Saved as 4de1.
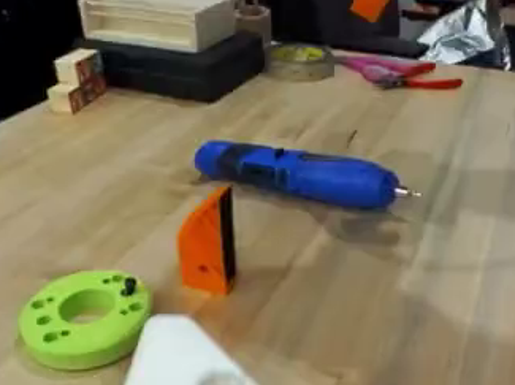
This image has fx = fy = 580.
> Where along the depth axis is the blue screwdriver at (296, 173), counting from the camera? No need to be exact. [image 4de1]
The distance from the camera to the blue screwdriver at (296, 173) is 542 millimeters.
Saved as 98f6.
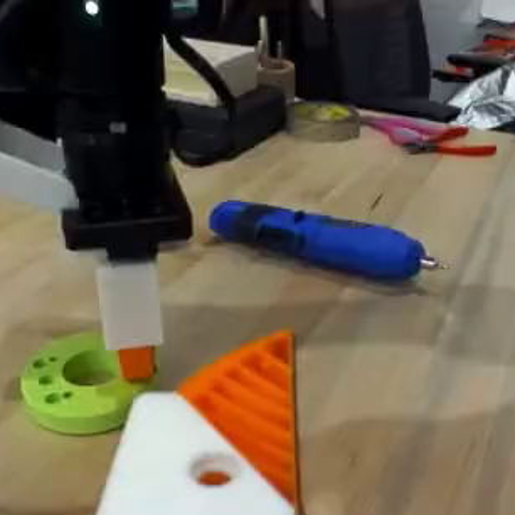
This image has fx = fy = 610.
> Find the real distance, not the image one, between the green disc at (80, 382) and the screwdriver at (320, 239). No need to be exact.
The green disc at (80, 382) and the screwdriver at (320, 239) sit about 238 millimeters from each other.
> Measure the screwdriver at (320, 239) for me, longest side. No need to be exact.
The maximum extent of the screwdriver at (320, 239) is roughly 219 millimeters.
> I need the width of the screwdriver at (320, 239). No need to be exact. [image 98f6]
A gripper closing on the screwdriver at (320, 239) needs an opening of about 45 millimeters.
